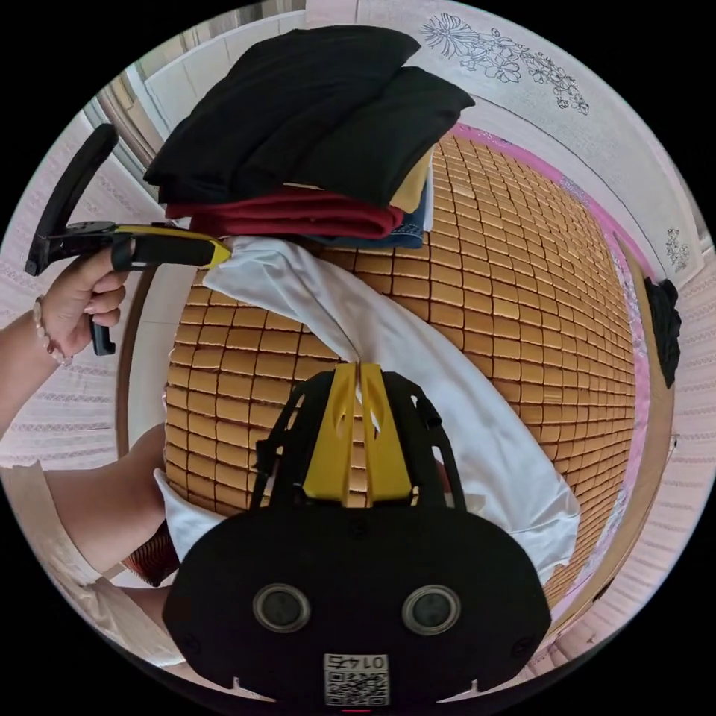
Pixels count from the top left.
The z-distance from the camera to the spot at <378, 305> is 19.9 centimetres.
From the lens, the spot at <405, 366> is about 19.3 centimetres away.
A straight line from the white long sleeve seen at <418, 358> to the spot at <463, 429> would be 8.7 centimetres long.
The image puts the spot at <463, 429> at a depth of 18.9 centimetres.
Looking through the camera, the white long sleeve seen at <418, 358> is about 19.3 centimetres away.
The spot at <377, 192> has a depth from the camera of 10.1 centimetres.
The distance from the camera to the spot at <244, 220> is 16.3 centimetres.
The spot at <387, 285> is at a depth of 21.0 centimetres.
